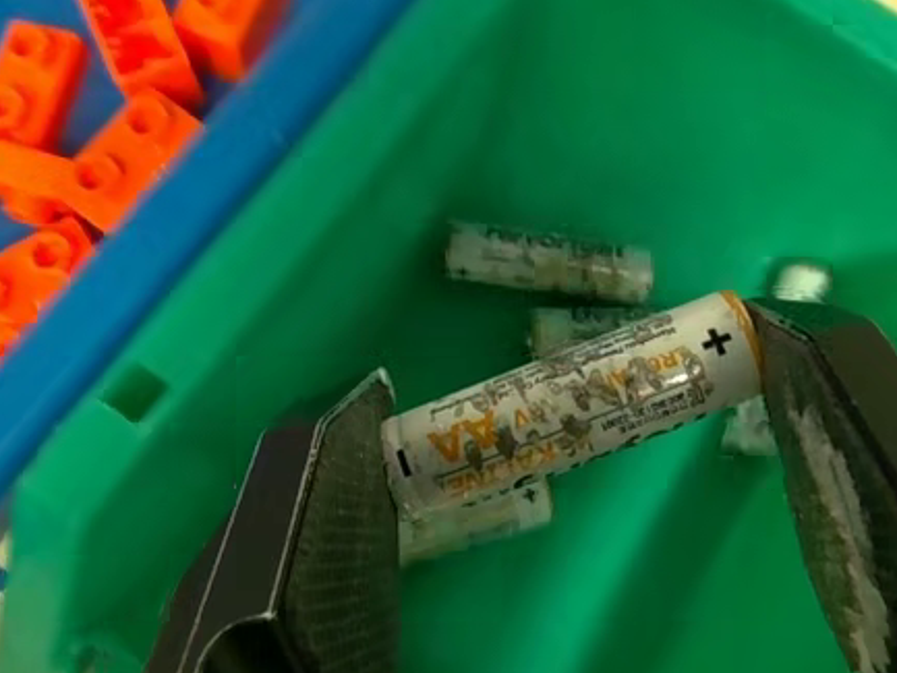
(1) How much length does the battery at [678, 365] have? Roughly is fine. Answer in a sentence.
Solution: The longest measurement of the battery at [678, 365] is around 5cm.
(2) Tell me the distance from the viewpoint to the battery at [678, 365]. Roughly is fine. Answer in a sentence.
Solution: The battery at [678, 365] lies at roughly 10cm from the camera.
